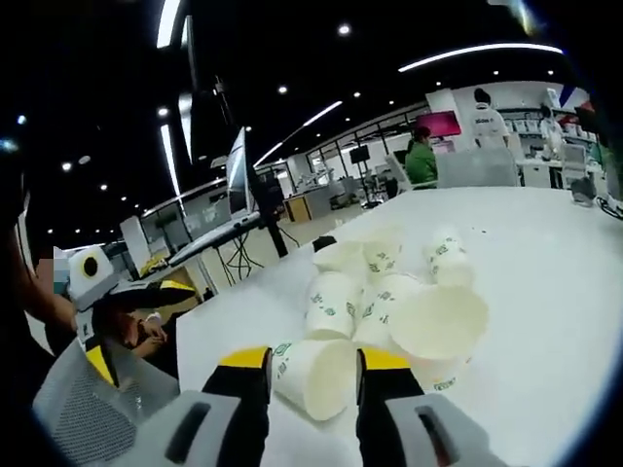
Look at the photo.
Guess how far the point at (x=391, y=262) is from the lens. 28.8 centimeters
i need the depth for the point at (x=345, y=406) 14.5 centimeters
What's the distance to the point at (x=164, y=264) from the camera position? 158.0 centimeters
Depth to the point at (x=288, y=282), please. 44.9 centimeters
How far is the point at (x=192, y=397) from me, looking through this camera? 4.8 centimeters
